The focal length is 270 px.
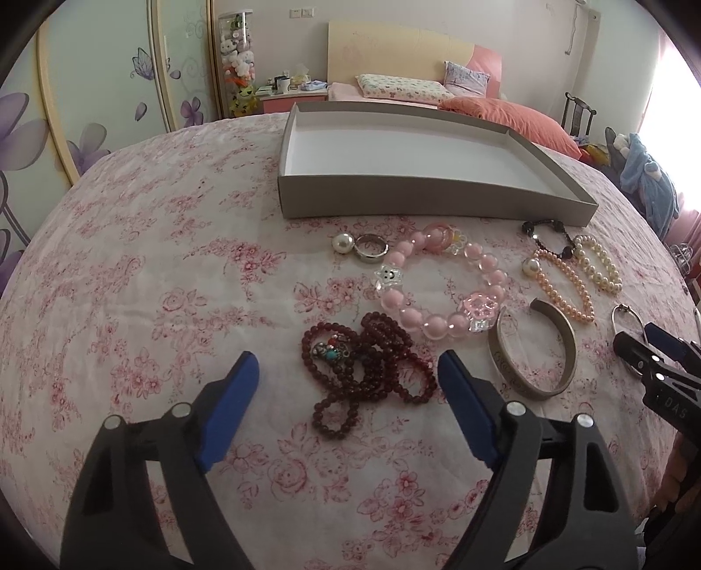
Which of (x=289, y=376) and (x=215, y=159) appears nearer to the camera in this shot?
(x=289, y=376)

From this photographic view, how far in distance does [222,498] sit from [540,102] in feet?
10.90

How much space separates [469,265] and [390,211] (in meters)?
0.07

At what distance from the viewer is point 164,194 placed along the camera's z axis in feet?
0.68

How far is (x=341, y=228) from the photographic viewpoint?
180 mm

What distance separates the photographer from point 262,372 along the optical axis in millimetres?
118

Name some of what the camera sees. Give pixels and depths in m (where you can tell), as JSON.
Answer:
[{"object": "flowered wardrobe door", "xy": [88, 88]}, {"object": "shallow grey box", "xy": [394, 200], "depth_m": 0.178}, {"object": "pearl ball", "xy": [342, 242], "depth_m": 0.162}]

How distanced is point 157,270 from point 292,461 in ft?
0.49

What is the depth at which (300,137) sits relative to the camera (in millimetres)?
275

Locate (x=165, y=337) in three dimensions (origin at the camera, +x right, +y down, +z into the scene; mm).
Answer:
(-103, 29, 123)

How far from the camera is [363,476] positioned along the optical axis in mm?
92

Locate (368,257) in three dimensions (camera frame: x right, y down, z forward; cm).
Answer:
(1.1, -1.7, 16.0)

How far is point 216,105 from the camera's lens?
1600 mm

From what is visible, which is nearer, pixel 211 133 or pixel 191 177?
pixel 191 177

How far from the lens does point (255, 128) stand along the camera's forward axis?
0.31 meters

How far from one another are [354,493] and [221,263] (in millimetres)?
147

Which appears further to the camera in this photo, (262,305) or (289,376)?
(262,305)

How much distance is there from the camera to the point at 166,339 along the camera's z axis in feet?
0.40
